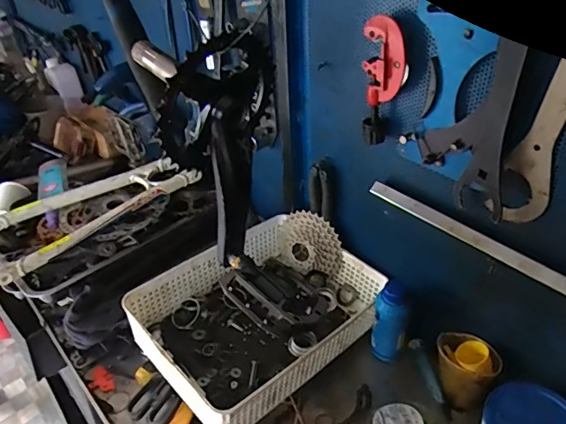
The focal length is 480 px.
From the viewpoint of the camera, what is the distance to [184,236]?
3.038ft

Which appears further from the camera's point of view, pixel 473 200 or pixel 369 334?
pixel 369 334

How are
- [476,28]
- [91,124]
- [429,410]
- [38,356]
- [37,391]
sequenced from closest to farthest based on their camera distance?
[476,28] → [429,410] → [38,356] → [91,124] → [37,391]

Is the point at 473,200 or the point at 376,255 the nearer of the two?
the point at 473,200

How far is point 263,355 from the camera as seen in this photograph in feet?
2.29

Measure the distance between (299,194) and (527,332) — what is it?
393mm

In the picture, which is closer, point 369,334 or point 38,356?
point 369,334

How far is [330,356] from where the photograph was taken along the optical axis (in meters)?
0.68

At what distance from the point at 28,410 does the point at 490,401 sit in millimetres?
1585

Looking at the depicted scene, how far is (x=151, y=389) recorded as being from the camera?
27.41 inches

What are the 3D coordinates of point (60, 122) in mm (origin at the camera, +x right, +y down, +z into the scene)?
(-583, -233, 1269)

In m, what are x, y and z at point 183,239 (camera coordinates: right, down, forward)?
(-0.192, 0.053, 0.931)

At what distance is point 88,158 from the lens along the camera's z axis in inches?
49.58

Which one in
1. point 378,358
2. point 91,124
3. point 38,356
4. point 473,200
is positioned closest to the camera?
point 473,200

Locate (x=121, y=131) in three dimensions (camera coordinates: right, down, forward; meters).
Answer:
(-0.326, -0.162, 0.973)

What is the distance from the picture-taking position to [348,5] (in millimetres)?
591

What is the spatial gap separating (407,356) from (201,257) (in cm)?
34.8

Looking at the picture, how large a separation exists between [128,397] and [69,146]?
0.74 m

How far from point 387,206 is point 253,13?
0.35m

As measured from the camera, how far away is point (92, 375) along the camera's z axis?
0.74 metres

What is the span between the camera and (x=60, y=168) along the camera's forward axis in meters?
0.97

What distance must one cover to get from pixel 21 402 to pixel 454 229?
5.397 feet

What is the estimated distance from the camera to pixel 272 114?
2.595 feet
